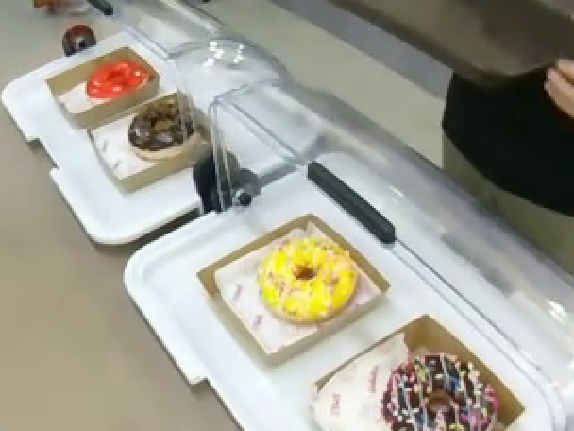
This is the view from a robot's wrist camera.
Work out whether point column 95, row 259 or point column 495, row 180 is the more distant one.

point column 495, row 180

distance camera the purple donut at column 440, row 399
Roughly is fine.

545 mm

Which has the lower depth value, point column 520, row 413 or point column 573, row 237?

point column 520, row 413

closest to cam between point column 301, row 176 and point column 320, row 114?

point column 320, row 114

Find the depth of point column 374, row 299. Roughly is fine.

652 mm

